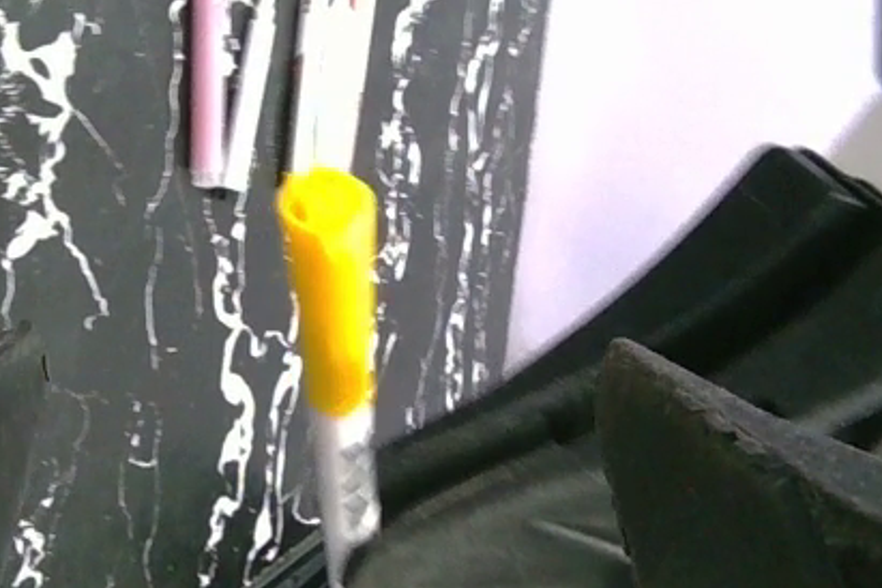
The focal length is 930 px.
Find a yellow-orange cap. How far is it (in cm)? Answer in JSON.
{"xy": [327, 198], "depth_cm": 12.6}
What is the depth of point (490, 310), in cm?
69.0
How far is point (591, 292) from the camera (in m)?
0.735
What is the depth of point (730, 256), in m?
0.189
